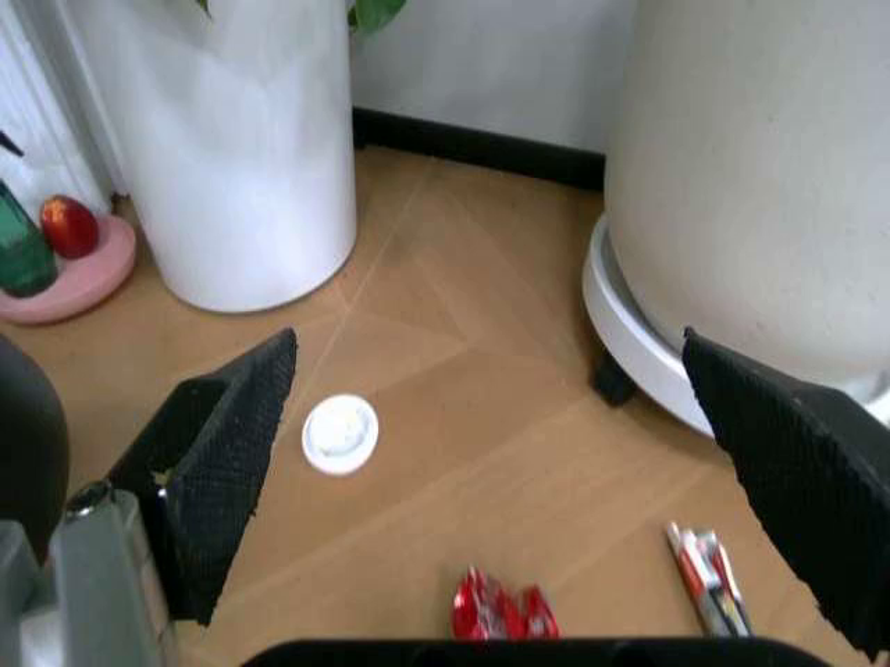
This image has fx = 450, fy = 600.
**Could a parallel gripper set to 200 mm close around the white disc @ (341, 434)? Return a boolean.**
True

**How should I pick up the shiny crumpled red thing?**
Pinch it gently, as it looks light and easily crushed.

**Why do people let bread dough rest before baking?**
Resting gives the yeast time to make gas, so the dough rises and the bread turns out lighter.

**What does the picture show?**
A gripper's black jaws are above a wood-look floor with a white disc, a shiny red wrapper and another small item on it, and large pale pots behind.

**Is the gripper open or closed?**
Wide open.

